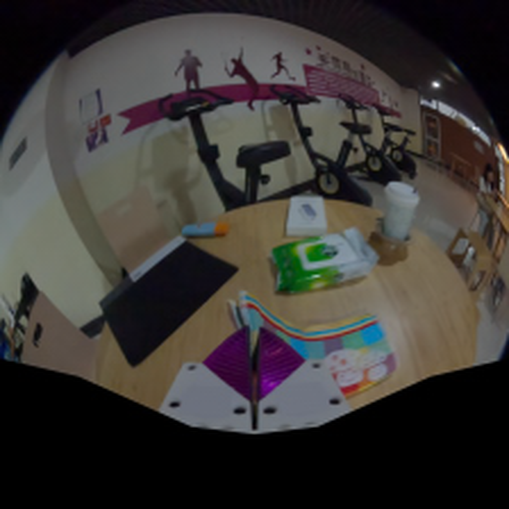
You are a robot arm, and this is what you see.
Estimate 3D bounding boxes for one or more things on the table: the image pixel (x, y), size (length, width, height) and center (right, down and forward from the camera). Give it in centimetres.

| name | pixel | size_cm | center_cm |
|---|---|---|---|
| black folder | [139, 314] | [31.7, 21.3, 1.9] | [-21.8, 8.8, 41.4] |
| green wet wipes pack | [316, 262] | [21.0, 10.8, 4.7] | [14.5, 1.4, 39.4] |

